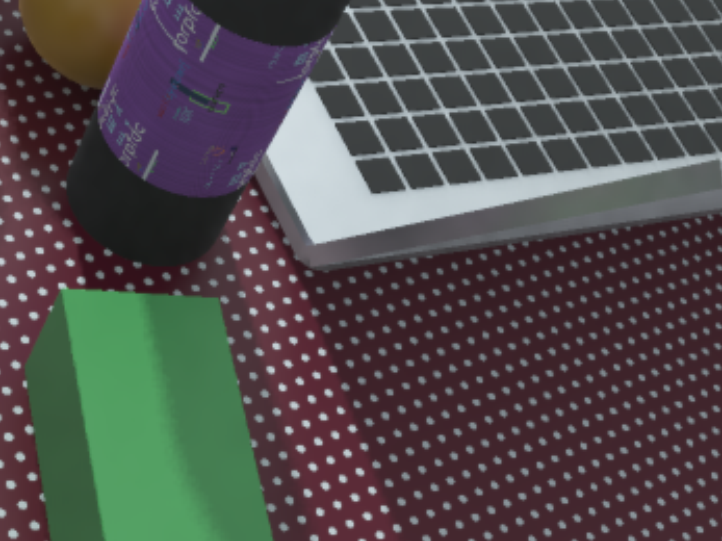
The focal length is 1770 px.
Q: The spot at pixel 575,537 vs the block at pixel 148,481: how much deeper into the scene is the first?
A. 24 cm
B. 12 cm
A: B. 12 cm
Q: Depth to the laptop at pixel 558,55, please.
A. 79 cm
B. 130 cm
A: A. 79 cm
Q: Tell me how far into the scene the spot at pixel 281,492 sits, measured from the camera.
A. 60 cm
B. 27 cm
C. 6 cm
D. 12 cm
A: A. 60 cm
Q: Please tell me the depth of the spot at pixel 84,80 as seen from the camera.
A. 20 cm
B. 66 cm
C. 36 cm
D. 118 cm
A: B. 66 cm
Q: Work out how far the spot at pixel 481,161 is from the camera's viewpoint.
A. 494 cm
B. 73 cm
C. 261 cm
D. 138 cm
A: B. 73 cm
